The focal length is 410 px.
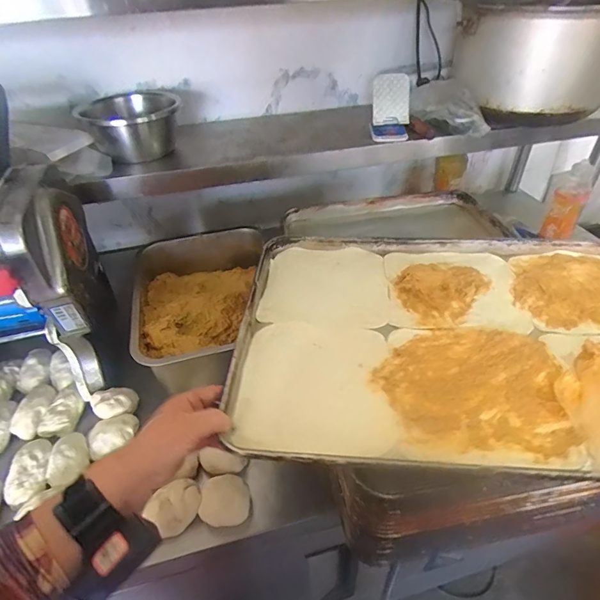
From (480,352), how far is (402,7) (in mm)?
830

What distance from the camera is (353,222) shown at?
34.34 inches

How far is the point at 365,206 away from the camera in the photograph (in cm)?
86.9

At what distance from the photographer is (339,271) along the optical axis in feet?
2.19

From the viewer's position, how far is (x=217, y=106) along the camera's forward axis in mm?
1009

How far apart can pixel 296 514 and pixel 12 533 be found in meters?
0.34

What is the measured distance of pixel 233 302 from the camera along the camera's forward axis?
0.73 m

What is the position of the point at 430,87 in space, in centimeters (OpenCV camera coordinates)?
(28.6, -46.4, 90.0)

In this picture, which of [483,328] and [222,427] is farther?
[483,328]

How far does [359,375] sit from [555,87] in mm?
755

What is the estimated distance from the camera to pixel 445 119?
86.1cm

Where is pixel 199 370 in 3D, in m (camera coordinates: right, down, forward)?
(-0.162, 0.114, 0.667)

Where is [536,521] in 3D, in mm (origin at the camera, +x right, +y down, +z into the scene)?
(279, 260, 484)

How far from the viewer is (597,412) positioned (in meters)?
0.44

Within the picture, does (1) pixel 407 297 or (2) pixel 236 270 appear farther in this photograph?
(2) pixel 236 270

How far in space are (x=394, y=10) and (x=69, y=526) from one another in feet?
3.59

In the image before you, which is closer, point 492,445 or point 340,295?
point 492,445

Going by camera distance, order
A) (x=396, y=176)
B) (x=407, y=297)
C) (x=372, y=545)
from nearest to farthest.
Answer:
(x=372, y=545)
(x=407, y=297)
(x=396, y=176)

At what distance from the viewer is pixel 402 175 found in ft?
4.14

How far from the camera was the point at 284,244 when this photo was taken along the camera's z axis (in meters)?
0.70

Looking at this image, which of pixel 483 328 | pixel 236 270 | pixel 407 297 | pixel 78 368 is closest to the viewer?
pixel 483 328

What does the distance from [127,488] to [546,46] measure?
978mm
